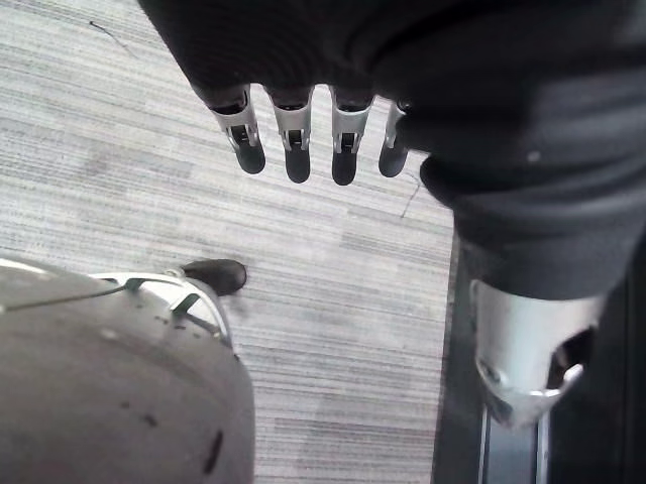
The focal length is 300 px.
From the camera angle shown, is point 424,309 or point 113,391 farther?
point 424,309

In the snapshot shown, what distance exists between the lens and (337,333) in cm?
60.0

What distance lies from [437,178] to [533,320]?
0.040 metres

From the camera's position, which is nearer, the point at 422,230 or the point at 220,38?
the point at 220,38

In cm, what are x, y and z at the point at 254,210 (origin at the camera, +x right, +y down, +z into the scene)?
(-14.8, -7.8, 58.6)

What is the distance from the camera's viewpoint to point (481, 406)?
0.555 metres

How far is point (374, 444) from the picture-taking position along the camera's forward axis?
0.590m

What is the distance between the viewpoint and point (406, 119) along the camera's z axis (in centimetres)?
6.9

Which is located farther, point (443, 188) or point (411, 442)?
point (411, 442)

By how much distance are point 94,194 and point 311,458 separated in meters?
0.601

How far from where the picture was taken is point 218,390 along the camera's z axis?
180 mm

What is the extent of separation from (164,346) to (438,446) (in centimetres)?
64.0

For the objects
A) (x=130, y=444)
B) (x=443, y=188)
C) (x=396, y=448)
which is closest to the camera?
(x=443, y=188)

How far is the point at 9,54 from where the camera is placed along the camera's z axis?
20.09 inches

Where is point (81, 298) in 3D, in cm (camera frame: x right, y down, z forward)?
(-14.2, 2.7, 17.3)

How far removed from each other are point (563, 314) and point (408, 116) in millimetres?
57

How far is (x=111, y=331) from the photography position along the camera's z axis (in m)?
0.155

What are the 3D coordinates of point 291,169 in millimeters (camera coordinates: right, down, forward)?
(-25, -48, 183)

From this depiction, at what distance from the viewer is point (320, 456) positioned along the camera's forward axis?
565 millimetres

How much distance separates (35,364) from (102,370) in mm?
21

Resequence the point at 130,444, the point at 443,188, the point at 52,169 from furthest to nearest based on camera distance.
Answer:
the point at 52,169, the point at 130,444, the point at 443,188

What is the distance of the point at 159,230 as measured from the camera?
0.542m

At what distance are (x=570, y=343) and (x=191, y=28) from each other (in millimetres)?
116
